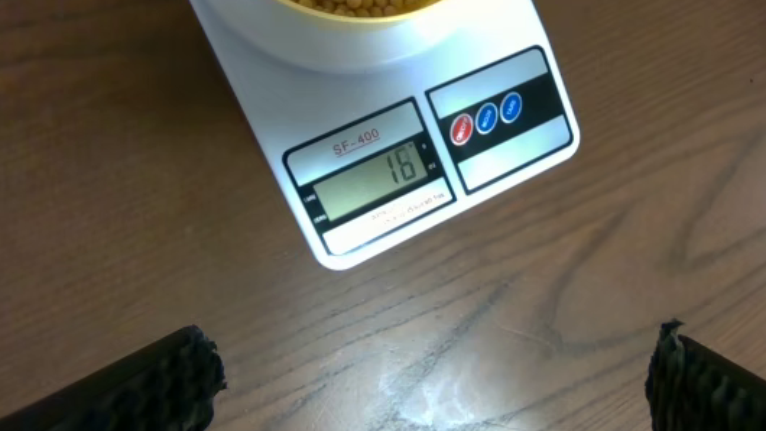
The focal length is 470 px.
[request] How far does the TCP still need to travel forward to reach the level of the scale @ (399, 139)?
[A] 8.1 cm
[B] 14.2 cm
[reply] B
[request] In the left-right direction, how far is the scale from the fingers?
[reply] 1.7 cm to the left
[request] How far do I shift left or right to line up with the display?
[A] 2.0 cm to the left
[B] 2.0 cm to the right
[reply] A
[request] Along the approach axis, how far is the display ahead of the jaws?
[A] 7.6 cm
[B] 13.6 cm
[reply] B
